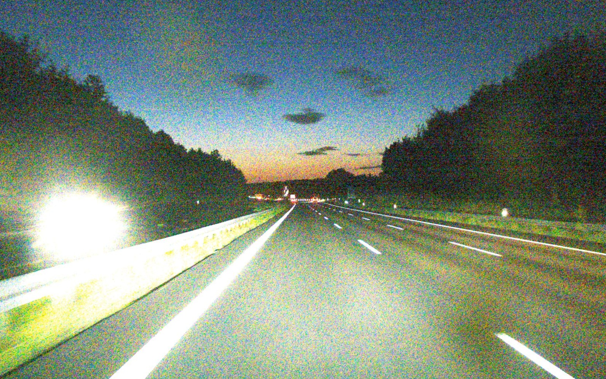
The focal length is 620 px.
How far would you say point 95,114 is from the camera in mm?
80148

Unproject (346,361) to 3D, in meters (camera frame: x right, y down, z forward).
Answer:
(0.42, 1.58, 5.92)

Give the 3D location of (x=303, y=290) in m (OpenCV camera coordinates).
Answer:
(0.01, 1.67, 10.72)

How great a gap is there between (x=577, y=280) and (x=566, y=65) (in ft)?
128

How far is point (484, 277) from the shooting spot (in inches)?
511

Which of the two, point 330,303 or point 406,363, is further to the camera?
point 330,303

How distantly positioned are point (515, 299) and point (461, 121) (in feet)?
201

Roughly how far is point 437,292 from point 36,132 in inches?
2148

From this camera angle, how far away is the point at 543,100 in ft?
153

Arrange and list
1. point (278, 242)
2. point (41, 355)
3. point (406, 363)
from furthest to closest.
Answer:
1. point (278, 242)
2. point (41, 355)
3. point (406, 363)

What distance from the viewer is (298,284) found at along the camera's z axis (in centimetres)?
1159

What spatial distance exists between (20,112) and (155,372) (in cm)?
5878

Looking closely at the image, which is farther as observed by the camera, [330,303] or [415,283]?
[415,283]

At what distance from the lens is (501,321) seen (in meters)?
8.18

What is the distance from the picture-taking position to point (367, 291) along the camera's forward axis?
35.1 feet

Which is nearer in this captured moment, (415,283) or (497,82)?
(415,283)

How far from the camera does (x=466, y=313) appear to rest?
867cm

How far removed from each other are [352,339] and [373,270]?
6971 millimetres

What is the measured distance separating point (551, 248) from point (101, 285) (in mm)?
17593

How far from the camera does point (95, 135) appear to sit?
78.3 m

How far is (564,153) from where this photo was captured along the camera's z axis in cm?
4025

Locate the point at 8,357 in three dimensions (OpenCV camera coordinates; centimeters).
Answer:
(-298, 162, 629)

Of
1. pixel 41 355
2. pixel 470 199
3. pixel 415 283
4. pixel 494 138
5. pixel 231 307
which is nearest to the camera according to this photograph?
pixel 41 355
